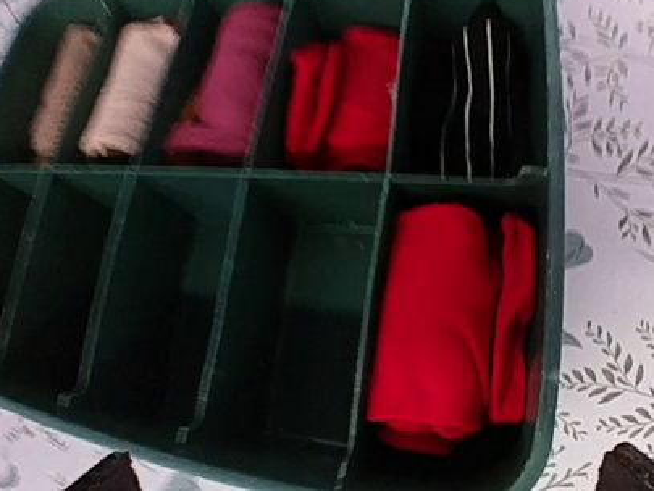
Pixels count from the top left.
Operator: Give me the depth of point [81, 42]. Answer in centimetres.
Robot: 30.9
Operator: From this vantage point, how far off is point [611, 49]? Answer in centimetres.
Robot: 26.9
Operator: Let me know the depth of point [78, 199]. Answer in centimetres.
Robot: 27.9
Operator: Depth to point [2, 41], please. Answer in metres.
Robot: 0.435
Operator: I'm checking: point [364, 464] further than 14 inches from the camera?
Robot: No
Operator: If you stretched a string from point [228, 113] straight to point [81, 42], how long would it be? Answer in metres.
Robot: 0.143
